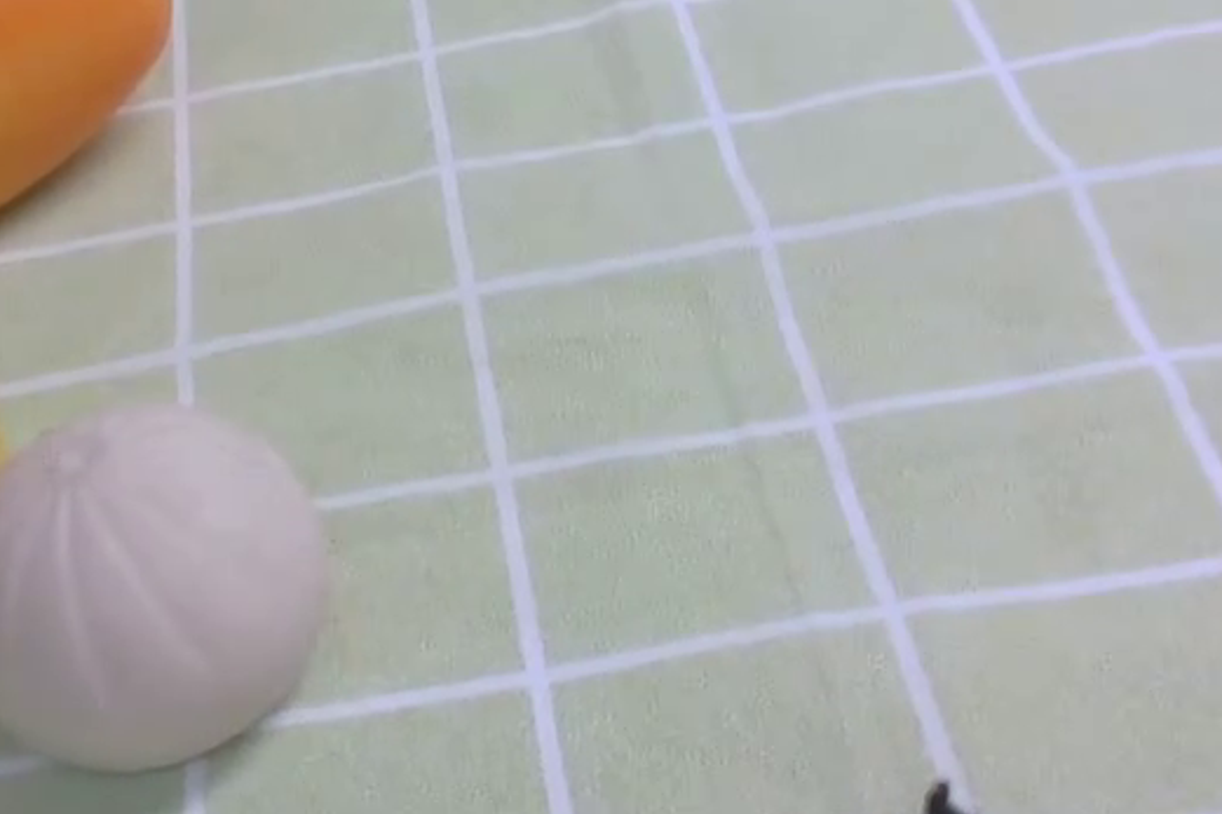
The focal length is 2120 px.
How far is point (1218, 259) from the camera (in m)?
0.324
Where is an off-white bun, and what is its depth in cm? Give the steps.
Location: (146, 540)
Opposite edges: (138, 407), (138, 770)
Apparent size = 770 - 407 = 363 px
Actual size ~ 4.8 cm
Distance from the camera = focal length * actual size / apparent size = 2120 * 4.8 / 363 = 28.0 cm
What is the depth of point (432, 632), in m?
0.300
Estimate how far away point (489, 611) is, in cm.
30.1
